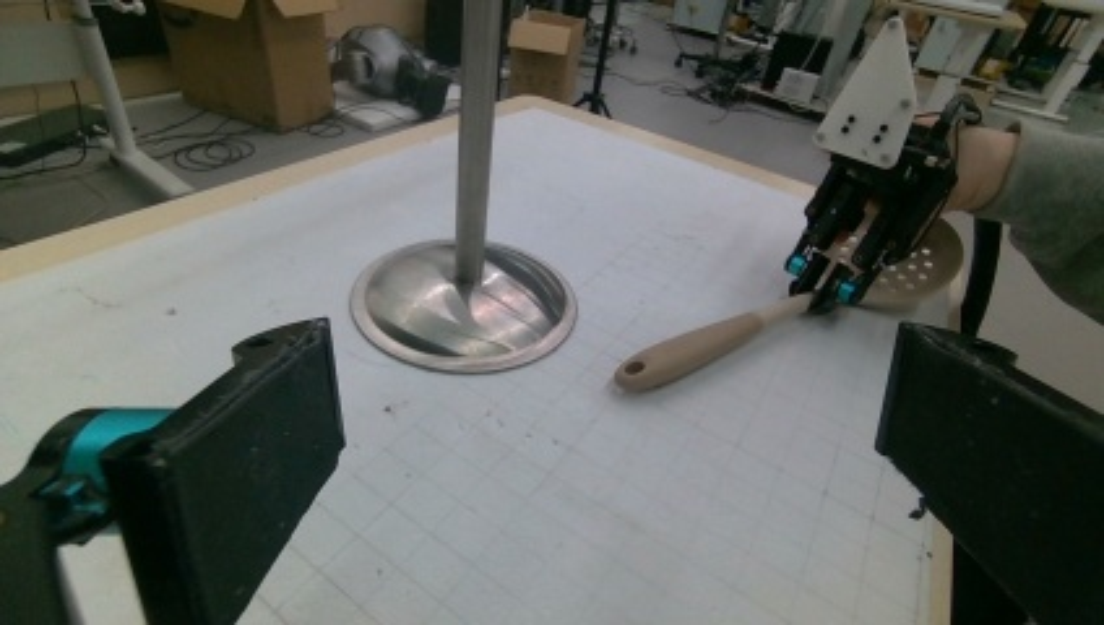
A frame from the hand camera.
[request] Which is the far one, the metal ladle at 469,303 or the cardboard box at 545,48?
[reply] cardboard box
